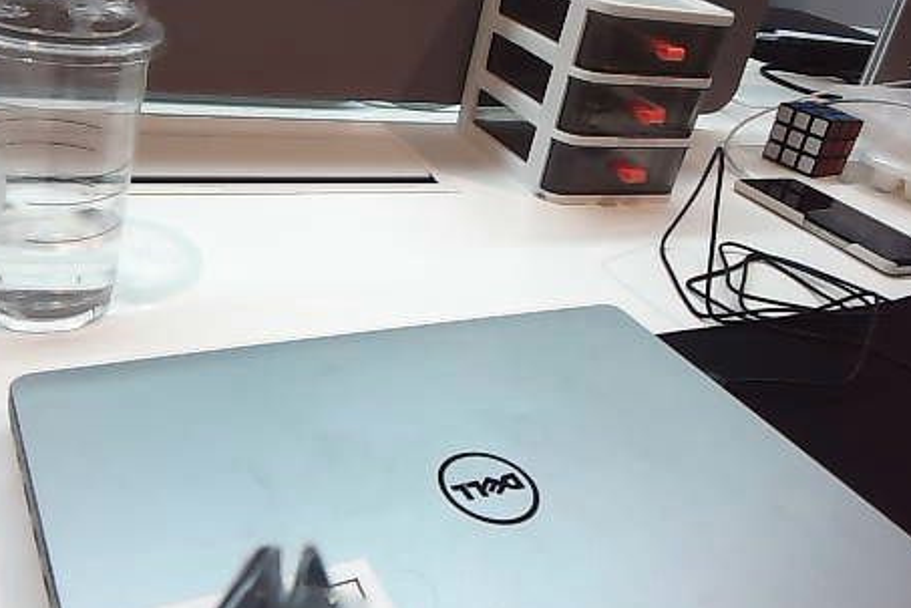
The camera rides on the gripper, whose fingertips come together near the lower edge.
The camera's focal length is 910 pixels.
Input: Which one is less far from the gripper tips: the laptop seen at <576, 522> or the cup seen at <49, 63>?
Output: the laptop
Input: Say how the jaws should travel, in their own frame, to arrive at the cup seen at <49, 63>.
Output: left by 12.6 cm, down by 4.6 cm and forward by 28.9 cm
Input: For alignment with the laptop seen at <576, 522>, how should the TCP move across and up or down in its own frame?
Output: right by 8.3 cm and down by 19.0 cm
